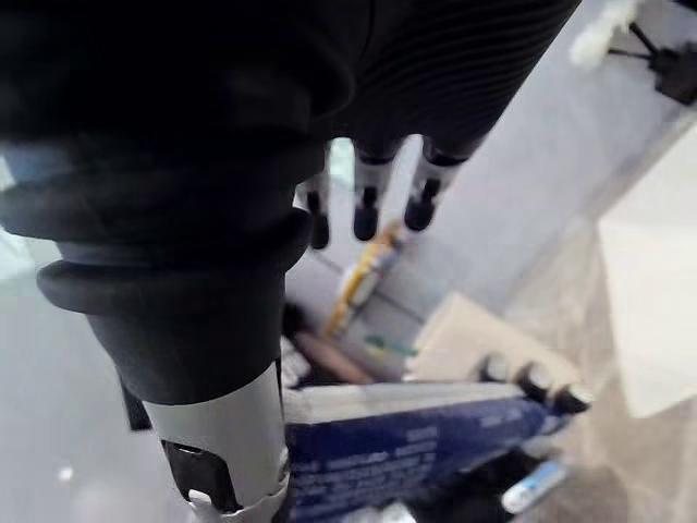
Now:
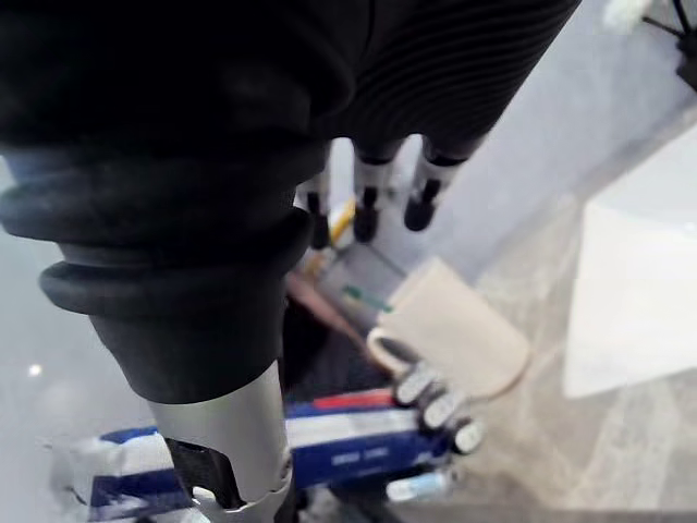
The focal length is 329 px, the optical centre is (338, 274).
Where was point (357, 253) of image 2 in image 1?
[375, 306]
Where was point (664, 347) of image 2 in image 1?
out of view
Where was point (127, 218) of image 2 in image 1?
on the gripper
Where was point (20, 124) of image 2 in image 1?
on the gripper
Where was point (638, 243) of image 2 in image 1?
[663, 252]
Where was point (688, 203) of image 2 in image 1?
out of view
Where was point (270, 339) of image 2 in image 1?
on the gripper
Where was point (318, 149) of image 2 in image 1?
on the gripper
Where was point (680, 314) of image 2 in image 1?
out of view
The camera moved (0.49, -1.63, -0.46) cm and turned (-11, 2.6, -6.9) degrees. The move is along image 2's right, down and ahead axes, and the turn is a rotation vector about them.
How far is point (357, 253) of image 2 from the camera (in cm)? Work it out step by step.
Match in image 1: (375, 306)
Lens distortion: small
Without the rotation = (375, 306) rotated by (11, -2.6, 6.9) degrees = (360, 246)
Shift in y = 246 - 253 = -7 px, too small to triangulate
Depth: about 84.3 cm
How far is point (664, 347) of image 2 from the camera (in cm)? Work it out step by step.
Match in image 1: out of view, so can't triangulate
Depth: about 23.9 cm
